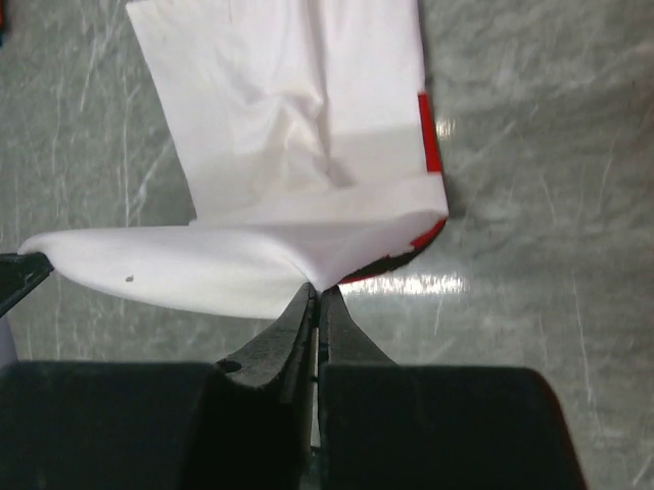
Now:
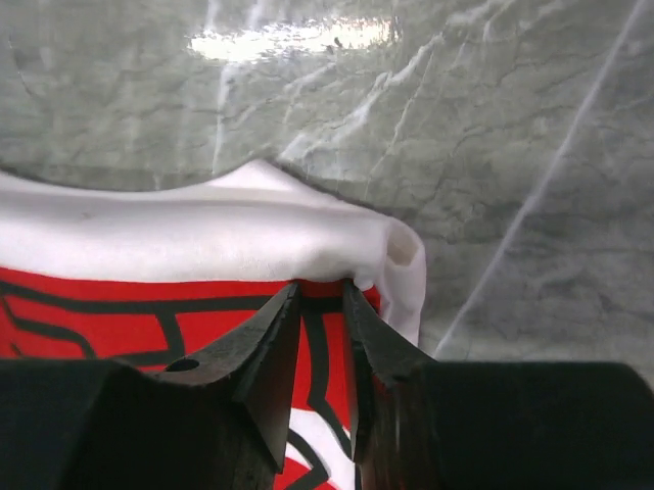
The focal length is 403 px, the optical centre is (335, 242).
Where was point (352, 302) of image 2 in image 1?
on the gripper
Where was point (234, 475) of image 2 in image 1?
on the gripper
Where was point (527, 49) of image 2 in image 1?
out of view
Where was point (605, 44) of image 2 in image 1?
out of view
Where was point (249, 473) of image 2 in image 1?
on the gripper
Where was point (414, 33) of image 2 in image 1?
out of view
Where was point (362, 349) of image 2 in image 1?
on the gripper
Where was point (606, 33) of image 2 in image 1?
out of view
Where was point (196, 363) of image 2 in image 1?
on the gripper
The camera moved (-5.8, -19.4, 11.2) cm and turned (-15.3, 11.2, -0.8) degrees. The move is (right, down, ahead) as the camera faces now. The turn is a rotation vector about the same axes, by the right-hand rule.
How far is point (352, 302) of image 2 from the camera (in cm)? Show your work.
In image 1: it moves with the camera, so can't triangulate
Depth ~ 12.4 cm
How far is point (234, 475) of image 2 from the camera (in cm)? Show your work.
In image 1: it moves with the camera, so can't triangulate
Depth ~ 7.2 cm
